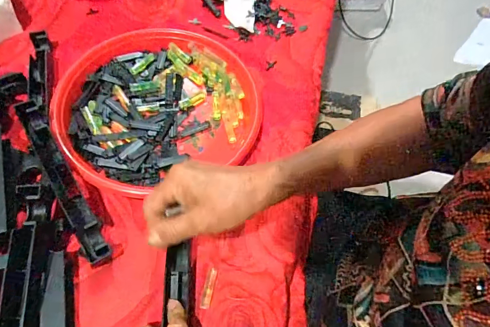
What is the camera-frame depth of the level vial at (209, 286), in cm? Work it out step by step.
Opposite edges: (214, 267), (203, 309)
Physical size across the line of sight ≈ 4.3 cm
Size in pixels = √((214 - 203)² + (309 - 267)²) = 43 px
Focal length ≈ 370 px
Distance = focal length × physical size / size in pixels = 370 × 4.3 / 43 = 37.0 cm
